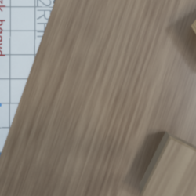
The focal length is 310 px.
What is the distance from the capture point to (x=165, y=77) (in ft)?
0.760

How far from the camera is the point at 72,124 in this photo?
0.241 m

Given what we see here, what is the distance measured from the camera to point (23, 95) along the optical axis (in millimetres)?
245

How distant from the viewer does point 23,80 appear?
0.247 m

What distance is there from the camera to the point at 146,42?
233mm

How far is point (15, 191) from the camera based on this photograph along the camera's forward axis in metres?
0.247

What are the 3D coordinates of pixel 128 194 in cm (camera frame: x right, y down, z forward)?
(2.3, 7.2, 23.6)

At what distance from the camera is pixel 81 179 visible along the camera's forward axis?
241mm

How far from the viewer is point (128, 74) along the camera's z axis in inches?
9.25

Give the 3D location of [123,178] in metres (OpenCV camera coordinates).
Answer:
(0.020, 0.061, 0.237)

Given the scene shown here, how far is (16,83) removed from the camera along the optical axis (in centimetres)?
24.7
